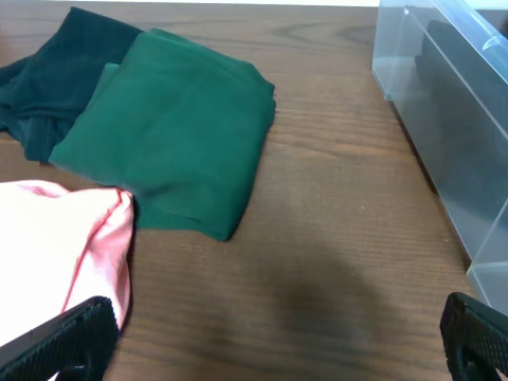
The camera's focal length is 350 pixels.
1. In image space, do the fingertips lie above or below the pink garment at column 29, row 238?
Below
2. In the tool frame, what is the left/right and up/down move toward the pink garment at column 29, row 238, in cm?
left: 14.2, down: 4.1
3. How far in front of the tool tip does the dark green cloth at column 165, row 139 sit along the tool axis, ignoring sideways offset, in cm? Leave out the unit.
15.9
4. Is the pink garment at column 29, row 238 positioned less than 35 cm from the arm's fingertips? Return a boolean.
True
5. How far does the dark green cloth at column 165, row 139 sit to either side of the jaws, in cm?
left: 7.2
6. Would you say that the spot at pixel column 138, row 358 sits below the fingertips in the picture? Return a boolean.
True
